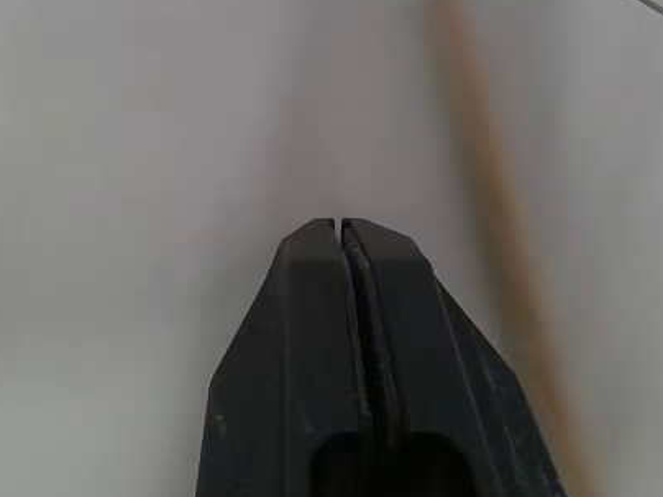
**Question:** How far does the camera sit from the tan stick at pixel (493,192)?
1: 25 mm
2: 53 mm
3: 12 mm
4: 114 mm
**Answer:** 4: 114 mm

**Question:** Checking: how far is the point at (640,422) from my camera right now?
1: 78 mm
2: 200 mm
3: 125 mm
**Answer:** 3: 125 mm

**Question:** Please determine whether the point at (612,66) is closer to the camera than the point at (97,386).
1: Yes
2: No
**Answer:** 2: No

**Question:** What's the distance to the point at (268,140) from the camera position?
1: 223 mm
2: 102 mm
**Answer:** 2: 102 mm

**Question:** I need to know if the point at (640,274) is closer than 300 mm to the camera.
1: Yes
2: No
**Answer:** 1: Yes

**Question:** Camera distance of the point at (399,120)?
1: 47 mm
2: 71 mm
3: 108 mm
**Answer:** 3: 108 mm

